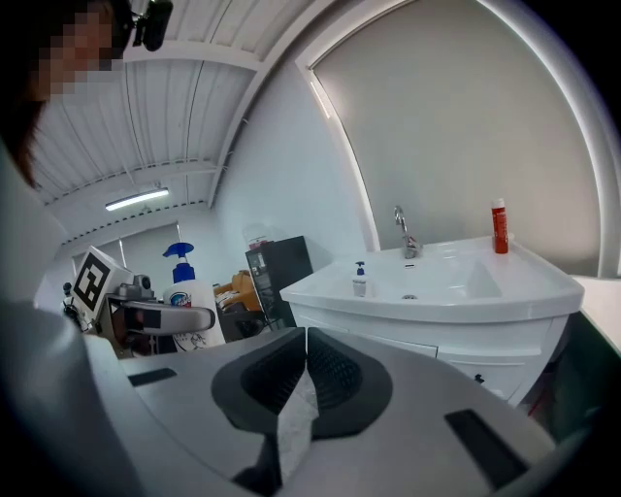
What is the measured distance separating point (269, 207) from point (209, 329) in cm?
151.8

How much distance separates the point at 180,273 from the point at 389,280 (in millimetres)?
784

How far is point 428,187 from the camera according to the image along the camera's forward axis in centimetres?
63.3

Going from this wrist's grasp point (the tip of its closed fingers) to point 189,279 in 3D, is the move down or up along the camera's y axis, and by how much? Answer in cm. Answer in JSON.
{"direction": "up", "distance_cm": 2.0}

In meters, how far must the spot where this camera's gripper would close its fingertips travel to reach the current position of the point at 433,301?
0.35

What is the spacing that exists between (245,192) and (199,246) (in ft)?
7.45

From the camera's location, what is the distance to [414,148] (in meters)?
0.61

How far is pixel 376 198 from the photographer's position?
0.87 m

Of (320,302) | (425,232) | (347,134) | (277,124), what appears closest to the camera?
(320,302)

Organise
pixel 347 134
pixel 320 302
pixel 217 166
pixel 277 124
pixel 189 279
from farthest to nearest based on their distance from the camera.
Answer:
pixel 217 166
pixel 277 124
pixel 347 134
pixel 320 302
pixel 189 279

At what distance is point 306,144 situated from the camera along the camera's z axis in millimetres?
953

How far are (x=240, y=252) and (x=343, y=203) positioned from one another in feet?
7.40

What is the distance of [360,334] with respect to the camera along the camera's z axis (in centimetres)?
45.3

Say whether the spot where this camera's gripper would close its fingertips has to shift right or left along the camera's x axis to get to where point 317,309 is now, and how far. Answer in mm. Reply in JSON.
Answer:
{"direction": "right", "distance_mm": 44}

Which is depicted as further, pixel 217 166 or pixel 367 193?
pixel 217 166

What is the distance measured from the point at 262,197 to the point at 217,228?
2.60 m

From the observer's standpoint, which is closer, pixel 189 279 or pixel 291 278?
pixel 189 279

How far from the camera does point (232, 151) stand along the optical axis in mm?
1935

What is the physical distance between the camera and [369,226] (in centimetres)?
91.5

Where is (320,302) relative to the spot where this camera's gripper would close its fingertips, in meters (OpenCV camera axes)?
(0.052, 0.130, 0.426)

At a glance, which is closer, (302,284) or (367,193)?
(302,284)

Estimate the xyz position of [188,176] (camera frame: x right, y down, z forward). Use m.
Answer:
(-2.290, -1.483, 2.146)

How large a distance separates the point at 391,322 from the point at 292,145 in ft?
4.41

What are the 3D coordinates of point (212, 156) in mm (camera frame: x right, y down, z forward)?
(-1687, -1696, 2014)

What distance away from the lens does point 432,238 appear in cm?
68.5

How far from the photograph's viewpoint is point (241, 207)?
207.4cm

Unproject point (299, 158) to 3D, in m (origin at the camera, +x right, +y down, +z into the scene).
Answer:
(-0.073, -0.752, 1.040)
